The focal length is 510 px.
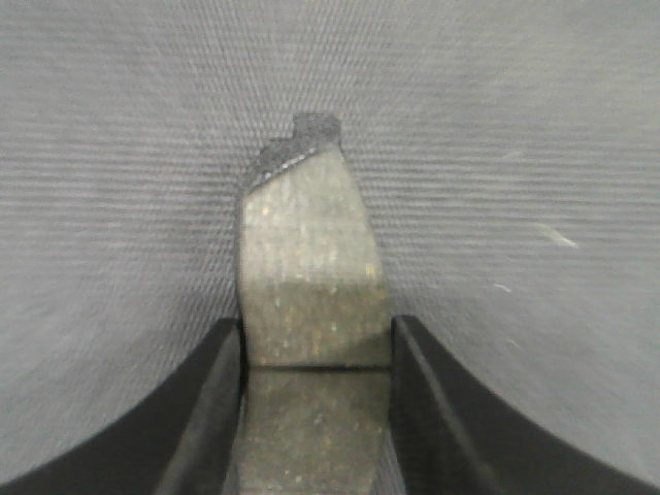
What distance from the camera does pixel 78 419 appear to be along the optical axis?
0.134 metres

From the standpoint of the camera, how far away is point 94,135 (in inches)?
5.19

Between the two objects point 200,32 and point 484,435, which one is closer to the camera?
point 484,435

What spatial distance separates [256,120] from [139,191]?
3.6 cm

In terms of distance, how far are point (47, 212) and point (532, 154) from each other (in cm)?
12.8

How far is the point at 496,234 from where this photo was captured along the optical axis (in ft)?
0.450

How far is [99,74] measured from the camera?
0.131 m

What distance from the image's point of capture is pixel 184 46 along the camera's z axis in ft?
0.432

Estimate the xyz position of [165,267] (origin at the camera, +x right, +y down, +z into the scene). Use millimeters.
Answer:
(-40, 11, 133)

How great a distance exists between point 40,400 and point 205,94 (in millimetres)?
90

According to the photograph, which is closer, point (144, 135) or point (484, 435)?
point (484, 435)

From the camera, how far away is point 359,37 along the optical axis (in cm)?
13.4

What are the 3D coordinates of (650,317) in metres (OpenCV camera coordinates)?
(0.091, 0.025, 0.139)

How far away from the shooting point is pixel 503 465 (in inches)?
2.42

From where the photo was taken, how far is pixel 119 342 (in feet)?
0.438

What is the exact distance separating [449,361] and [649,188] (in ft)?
0.282

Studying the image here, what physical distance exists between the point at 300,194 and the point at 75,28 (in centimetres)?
7.4

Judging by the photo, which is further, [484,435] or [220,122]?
[220,122]

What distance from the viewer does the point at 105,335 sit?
13.3 centimetres

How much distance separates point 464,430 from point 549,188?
0.088 meters

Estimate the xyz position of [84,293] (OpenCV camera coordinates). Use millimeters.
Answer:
(-60, 18, 133)
